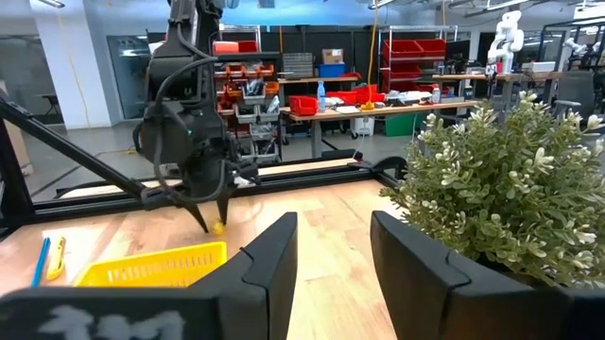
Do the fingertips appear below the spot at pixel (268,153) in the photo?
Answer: yes
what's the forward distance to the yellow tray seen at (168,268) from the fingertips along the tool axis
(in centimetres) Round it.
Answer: approximately 20 cm
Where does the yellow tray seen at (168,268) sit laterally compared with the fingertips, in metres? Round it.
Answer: left by 0.17 m
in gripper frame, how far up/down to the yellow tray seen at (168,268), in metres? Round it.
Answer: down by 0.18 m
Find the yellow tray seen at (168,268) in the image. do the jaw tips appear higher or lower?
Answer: higher
